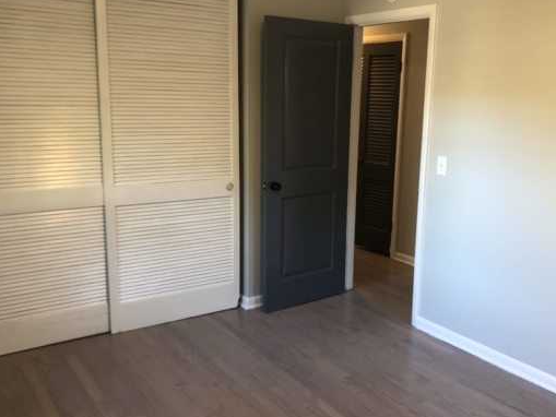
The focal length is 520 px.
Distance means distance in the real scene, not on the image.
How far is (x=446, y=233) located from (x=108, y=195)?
2.12m

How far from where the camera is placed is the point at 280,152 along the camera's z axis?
11.7ft

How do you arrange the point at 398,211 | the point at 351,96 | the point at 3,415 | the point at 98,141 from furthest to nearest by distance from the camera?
the point at 398,211
the point at 351,96
the point at 98,141
the point at 3,415

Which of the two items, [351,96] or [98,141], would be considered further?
[351,96]

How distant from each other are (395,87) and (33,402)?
3.86 metres

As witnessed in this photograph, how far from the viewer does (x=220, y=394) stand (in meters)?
2.74

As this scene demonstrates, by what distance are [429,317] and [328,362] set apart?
0.82m

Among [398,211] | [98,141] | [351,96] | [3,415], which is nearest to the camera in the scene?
[3,415]

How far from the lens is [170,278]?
3.55 meters

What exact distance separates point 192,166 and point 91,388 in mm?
1474

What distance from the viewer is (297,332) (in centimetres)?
346

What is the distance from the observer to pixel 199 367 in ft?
9.87

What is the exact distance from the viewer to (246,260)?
3.79m

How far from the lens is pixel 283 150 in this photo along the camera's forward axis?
359 centimetres

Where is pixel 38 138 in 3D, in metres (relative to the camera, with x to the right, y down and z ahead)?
(-1.36, -0.40, 2.99)

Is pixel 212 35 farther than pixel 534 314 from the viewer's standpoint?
Yes

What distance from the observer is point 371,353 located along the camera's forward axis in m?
3.19

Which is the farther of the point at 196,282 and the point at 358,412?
the point at 196,282

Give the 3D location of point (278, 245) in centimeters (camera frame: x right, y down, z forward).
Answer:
(0, 26, 371)

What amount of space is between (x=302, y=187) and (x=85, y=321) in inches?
66.3

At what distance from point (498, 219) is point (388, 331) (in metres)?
1.08

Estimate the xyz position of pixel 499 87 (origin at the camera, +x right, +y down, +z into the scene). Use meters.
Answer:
(1.24, -0.68, 2.85)

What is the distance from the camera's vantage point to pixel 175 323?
3.58 metres
